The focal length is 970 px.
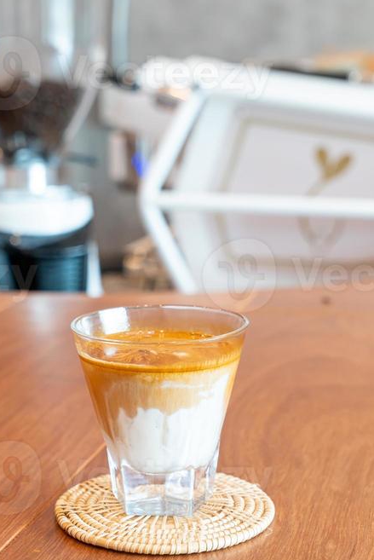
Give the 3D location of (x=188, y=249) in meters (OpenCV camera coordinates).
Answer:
(0.00, -0.06, 1.80)

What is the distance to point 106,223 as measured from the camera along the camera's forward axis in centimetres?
303

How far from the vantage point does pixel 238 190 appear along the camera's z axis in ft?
6.02

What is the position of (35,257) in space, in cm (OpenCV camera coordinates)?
(-25, -4, 160)

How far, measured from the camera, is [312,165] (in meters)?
1.81

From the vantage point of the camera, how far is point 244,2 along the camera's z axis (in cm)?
301

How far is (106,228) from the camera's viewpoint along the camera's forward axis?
3032 mm

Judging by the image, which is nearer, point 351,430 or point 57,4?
point 351,430

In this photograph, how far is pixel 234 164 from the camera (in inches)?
71.3

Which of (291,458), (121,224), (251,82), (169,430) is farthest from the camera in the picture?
(121,224)

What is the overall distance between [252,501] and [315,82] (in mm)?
1381

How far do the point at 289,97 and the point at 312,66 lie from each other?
0.50m

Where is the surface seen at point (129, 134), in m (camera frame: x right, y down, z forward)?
(-0.15, -0.38, 2.51)

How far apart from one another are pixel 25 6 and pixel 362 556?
158 cm

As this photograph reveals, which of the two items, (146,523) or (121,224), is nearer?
(146,523)

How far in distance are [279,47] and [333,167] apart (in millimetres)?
1312

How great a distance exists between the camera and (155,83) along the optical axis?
1.83 metres

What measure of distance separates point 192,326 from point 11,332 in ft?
1.15

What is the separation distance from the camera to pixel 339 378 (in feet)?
2.15

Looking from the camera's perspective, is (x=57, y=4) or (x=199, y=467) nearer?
(x=199, y=467)

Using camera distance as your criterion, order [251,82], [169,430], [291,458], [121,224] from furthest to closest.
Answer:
[121,224], [251,82], [291,458], [169,430]

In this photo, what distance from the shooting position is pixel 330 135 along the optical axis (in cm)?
179

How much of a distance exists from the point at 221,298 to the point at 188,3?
88.7 inches
